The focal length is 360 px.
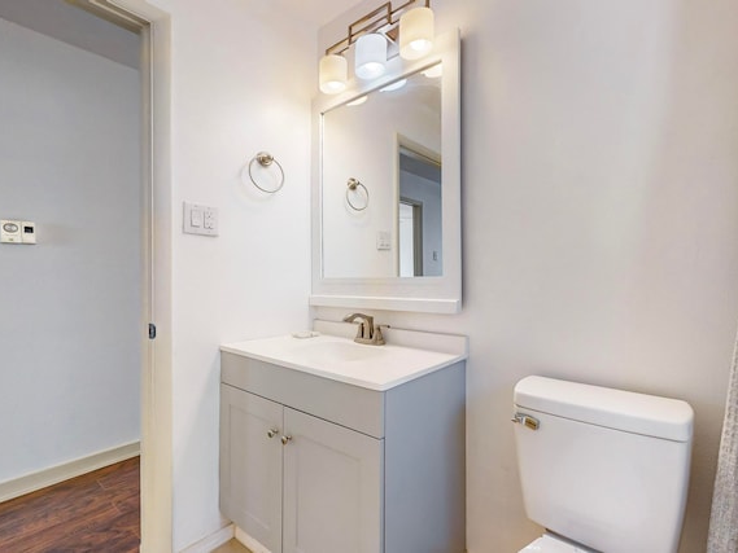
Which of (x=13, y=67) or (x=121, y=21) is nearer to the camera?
(x=121, y=21)

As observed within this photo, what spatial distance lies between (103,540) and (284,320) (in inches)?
44.8

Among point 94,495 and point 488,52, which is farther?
point 94,495

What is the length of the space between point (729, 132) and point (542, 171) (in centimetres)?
42

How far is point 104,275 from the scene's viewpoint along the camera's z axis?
207cm

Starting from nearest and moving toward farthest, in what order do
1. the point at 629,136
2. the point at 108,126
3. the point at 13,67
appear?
the point at 629,136
the point at 13,67
the point at 108,126

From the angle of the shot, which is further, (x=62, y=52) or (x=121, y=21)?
(x=62, y=52)

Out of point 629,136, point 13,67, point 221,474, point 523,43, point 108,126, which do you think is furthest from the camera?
point 108,126

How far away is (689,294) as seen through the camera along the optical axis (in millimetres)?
942

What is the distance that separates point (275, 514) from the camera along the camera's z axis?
1.24m

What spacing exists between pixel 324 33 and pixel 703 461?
2196 millimetres

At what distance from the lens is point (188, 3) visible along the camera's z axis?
1.36 metres

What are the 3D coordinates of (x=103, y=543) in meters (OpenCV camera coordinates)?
(-1.08, 1.08, 1.45)

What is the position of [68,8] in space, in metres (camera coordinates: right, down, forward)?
(-1.39, -1.24, 1.65)

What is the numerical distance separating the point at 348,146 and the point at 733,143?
1338 mm

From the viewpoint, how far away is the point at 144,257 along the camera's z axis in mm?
1356

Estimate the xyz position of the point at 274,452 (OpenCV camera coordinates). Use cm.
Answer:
(-33, 61, 124)

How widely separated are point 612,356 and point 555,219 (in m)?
0.44

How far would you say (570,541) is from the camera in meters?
0.94

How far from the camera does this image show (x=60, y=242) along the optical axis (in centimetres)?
191

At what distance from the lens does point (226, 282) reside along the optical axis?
4.83 feet

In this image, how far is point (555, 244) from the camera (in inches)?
44.8

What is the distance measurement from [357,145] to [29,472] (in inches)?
90.9
